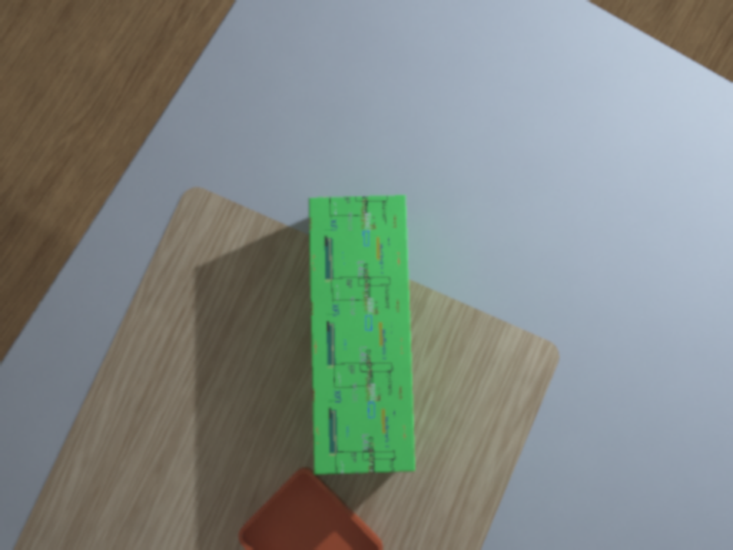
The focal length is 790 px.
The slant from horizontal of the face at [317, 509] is 0°.
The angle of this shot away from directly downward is 6°.
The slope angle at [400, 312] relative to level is 0°.
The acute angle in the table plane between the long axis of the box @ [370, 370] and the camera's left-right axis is 88°.
